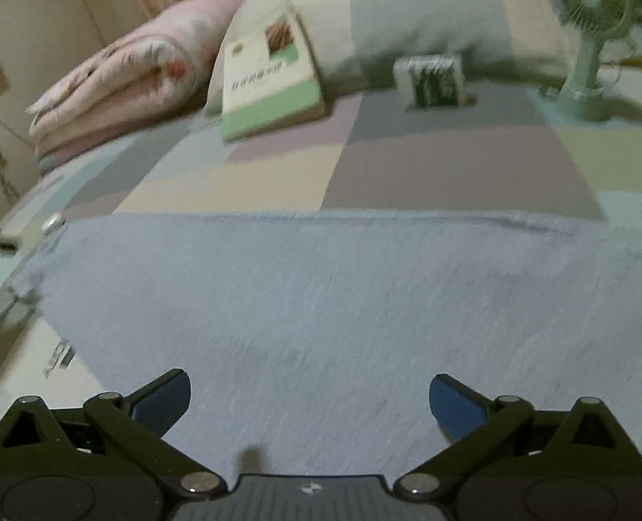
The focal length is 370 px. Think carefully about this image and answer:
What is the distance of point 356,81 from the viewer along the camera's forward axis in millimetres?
540

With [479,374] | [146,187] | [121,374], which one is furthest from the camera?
[146,187]

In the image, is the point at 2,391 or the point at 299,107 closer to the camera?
the point at 2,391

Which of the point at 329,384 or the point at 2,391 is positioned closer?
the point at 329,384

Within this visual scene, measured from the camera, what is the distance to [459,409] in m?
0.102

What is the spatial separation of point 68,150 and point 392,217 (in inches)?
48.03

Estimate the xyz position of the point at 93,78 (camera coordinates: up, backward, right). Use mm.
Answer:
(501, -768, -596)

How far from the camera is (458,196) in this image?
0.292m

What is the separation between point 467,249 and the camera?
24.5 cm

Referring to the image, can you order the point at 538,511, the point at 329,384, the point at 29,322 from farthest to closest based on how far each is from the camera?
the point at 29,322
the point at 329,384
the point at 538,511

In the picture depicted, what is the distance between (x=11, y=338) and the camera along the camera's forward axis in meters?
0.338

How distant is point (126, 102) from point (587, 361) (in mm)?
1044

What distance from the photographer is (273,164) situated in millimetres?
436

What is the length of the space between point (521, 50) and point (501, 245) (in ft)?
1.202

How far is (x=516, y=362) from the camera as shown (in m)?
0.174

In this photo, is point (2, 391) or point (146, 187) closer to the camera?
point (2, 391)

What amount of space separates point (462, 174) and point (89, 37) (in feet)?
8.654

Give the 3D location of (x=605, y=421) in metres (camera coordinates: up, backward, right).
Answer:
(-0.037, -0.063, 0.069)

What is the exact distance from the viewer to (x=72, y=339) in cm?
30.2

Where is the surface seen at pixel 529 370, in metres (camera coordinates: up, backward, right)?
(-0.056, -0.168, 0.110)

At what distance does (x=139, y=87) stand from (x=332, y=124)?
61.8cm

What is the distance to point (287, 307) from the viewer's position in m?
0.255

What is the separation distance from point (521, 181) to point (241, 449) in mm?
297
